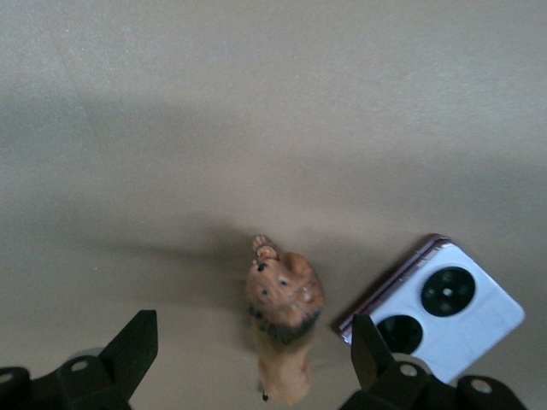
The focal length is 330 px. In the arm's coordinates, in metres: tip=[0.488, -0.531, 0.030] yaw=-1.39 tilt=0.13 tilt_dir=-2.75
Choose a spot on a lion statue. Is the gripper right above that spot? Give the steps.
Lion statue: pixel (282, 318)
Where the gripper would land: (255, 333)
Error right in the picture ≈ 0.014 m
Error up in the picture ≈ 0.013 m
Picture right, in the arm's axes = (cos(yaw), sin(yaw)) = (cos(-1.39), sin(-1.39)) = (0.180, -0.984)
Picture up, in the arm's axes = (-sin(yaw), cos(yaw)) = (0.984, 0.180)
Move = error right × picture right + error up × picture up = 0.014 × (0.180, -0.984) + 0.013 × (0.984, 0.180) = (0.015, -0.011) m
New position = tip + move = (0.488, -0.531) + (0.015, -0.011) = (0.503, -0.542) m
Length of the move = √(0.015² + (-0.011)²) = 0.019 m
Lined up (within 0.02 m)? 0.019 < 0.02, so yes
